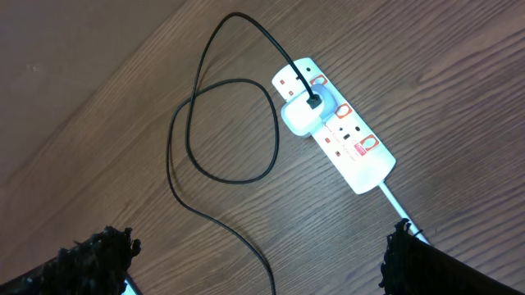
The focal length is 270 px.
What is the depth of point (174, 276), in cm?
45.7
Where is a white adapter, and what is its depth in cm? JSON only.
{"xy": [326, 119], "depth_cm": 34.7}
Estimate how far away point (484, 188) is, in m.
0.311
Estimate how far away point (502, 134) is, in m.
0.309
